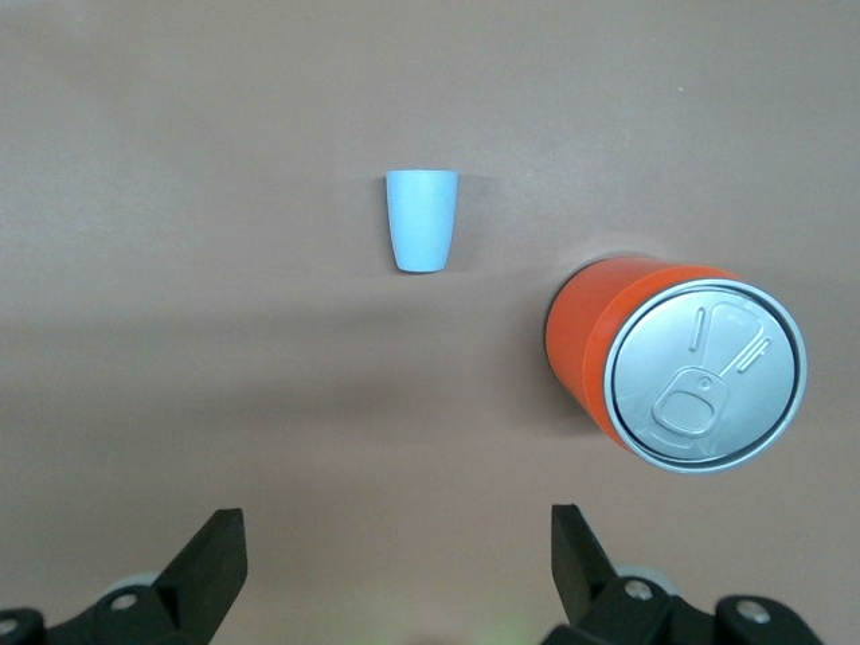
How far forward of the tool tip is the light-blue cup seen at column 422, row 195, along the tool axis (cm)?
The light-blue cup seen at column 422, row 195 is 37.9 cm ahead.

